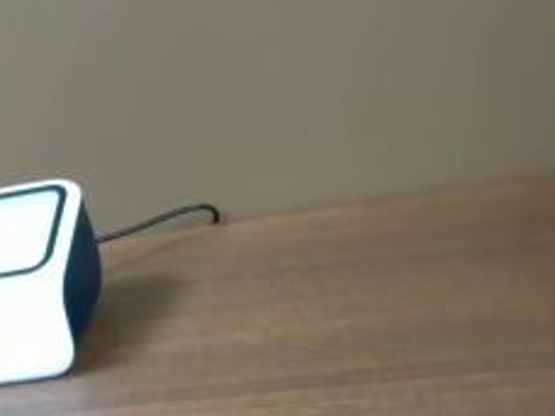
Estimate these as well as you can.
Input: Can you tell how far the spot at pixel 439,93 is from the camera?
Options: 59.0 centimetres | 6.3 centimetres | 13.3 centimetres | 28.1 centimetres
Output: 59.0 centimetres
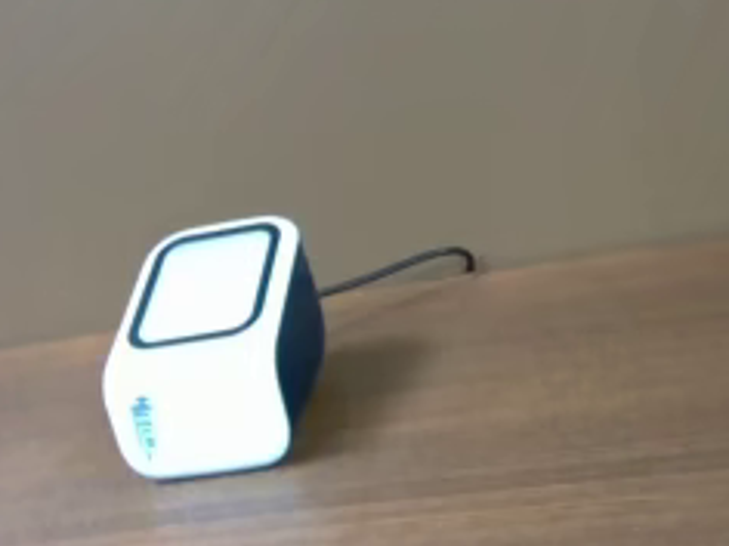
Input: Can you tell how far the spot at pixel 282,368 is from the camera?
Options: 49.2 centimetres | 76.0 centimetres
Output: 49.2 centimetres
